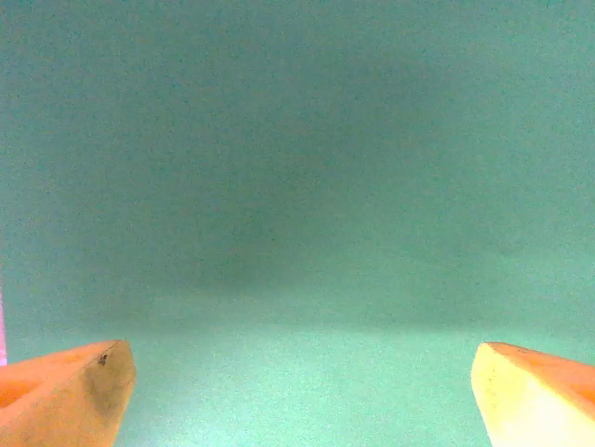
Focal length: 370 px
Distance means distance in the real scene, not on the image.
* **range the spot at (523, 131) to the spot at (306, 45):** 6.3 centimeters
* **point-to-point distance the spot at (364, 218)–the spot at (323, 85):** 3.8 centimeters
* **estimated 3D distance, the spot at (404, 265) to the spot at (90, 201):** 9.2 centimeters
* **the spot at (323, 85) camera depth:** 9.6 centimeters
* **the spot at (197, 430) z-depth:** 11.9 centimeters
